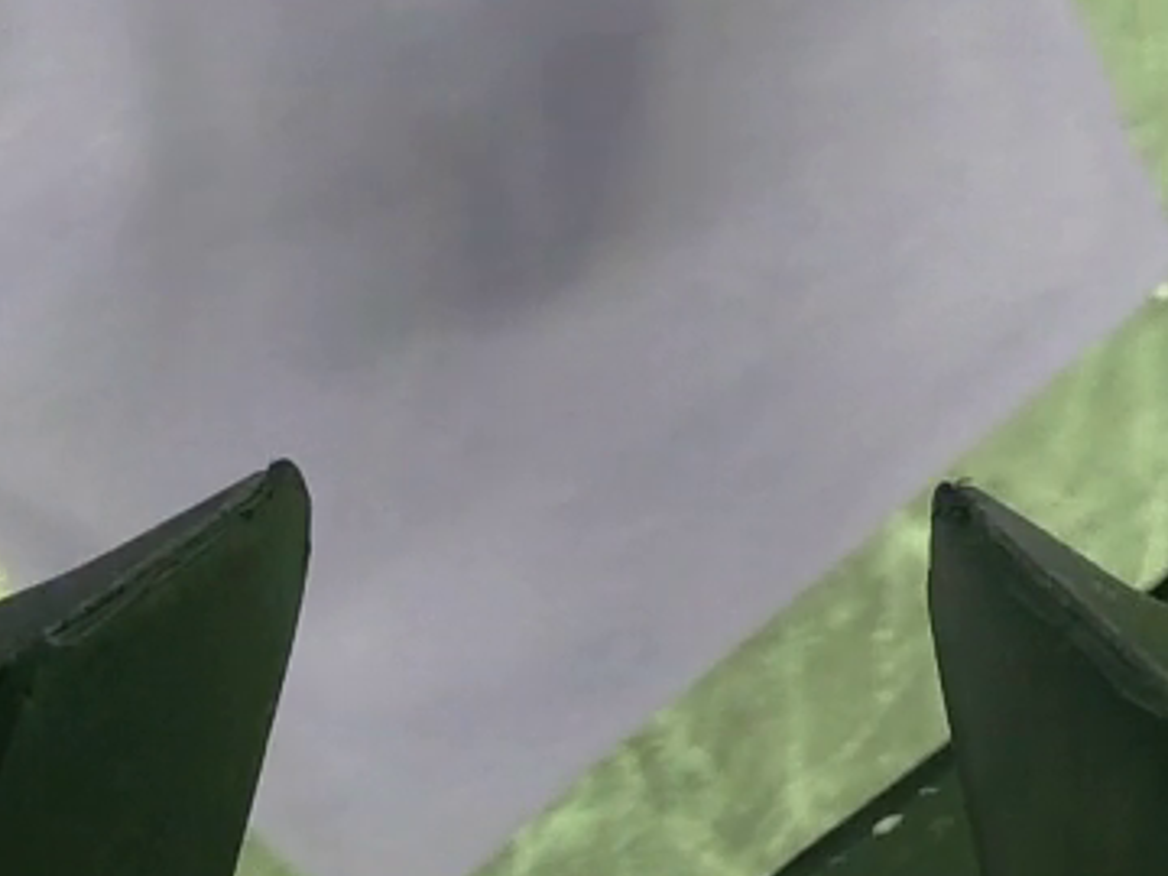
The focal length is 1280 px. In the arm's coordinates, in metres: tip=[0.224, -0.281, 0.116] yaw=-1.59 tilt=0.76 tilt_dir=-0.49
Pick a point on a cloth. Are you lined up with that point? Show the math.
Cloth: pixel (442, 37)
Going straight down, the gripper lands at: (417, 336)
Gap right in the image ≈ 0.006 m
Gap up in the image ≈ 0.056 m
Image right, in the arm's axes = (cos(yaw), sin(yaw)) = (cos(-1.59), sin(-1.59)) = (-0.019, -1.000)
Image up, in the arm's axes = (-sin(yaw), cos(yaw)) = (1.000, -0.019)
Move = gap right × image right + gap up × image up = 0.006 × (-0.019, -1.000) + 0.056 × (1.000, -0.019) = (0.056, -0.007) m
Goal = tip + move = (0.224, -0.281) + (0.056, -0.007) = (0.280, -0.288) m
Distance to move = √(0.056² + (-0.007)²) = 0.056 m
Lined up (within 0.02 m)? 0.056 ≥ 0.02, so no
